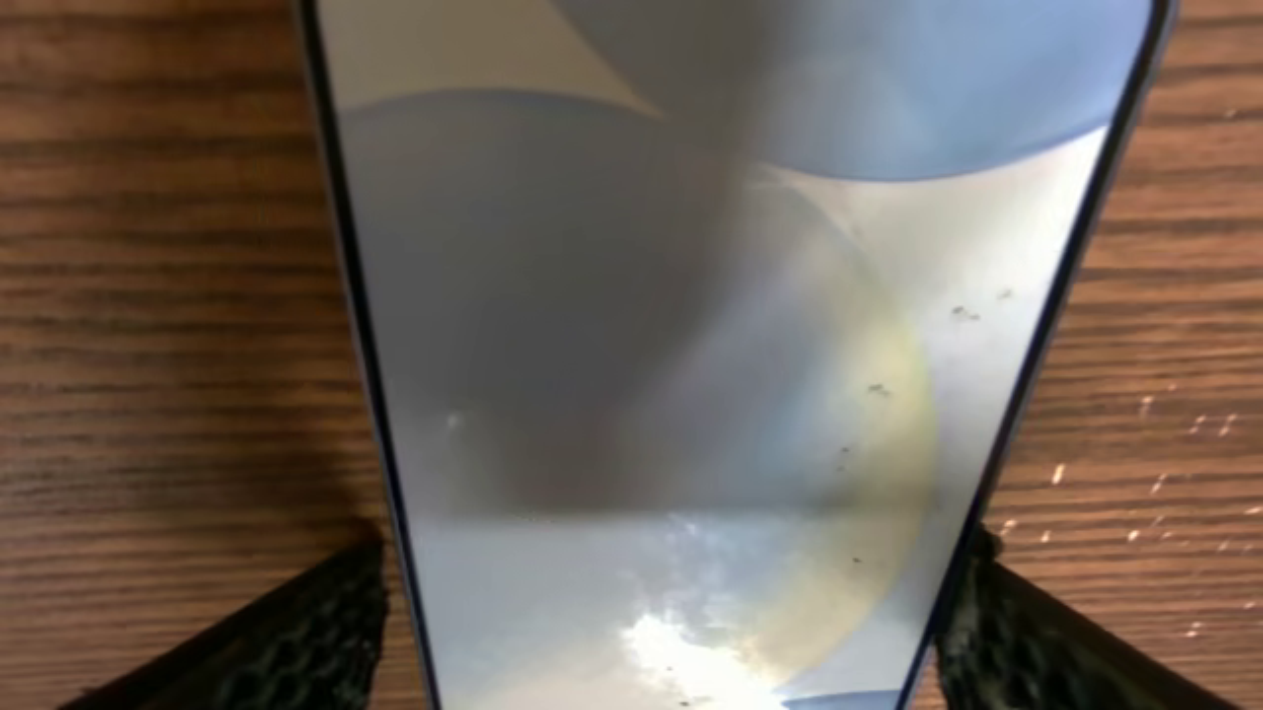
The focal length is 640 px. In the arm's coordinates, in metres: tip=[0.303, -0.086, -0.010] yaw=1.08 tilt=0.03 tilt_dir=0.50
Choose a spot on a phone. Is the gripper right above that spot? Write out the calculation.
Phone: pixel (717, 213)
Where the gripper would land: (626, 583)
Offset right in the picture ≈ 0.008 m
Offset up in the picture ≈ 0.057 m
Picture right, in the arm's axes = (cos(yaw), sin(yaw)) = (cos(1.08), sin(1.08)) = (0.471, 0.882)
Picture up, in the arm's axes = (-sin(yaw), cos(yaw)) = (-0.882, 0.471)
Move = offset right * picture right + offset up * picture up = 0.008 * (0.471, 0.882) + 0.057 * (-0.882, 0.471) = (-0.047, 0.034) m
Target = tip + move = (0.303, -0.086) + (-0.047, 0.034) = (0.256, -0.052) m
Length of the move = sqrt((-0.047)^2 + 0.034^2) = 0.058 m
Lined up (within 0.02 m)? 0.058 >= 0.02, so no
